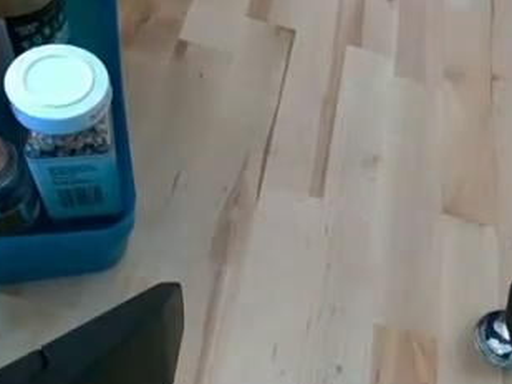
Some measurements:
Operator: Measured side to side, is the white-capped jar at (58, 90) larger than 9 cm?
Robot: No.
